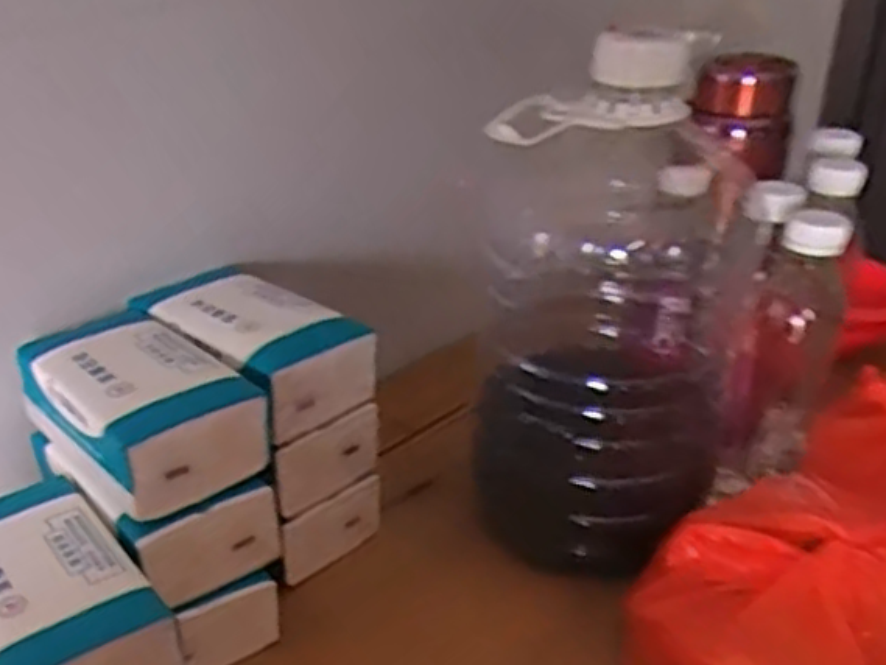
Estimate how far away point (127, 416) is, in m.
0.562
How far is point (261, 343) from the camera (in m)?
0.624
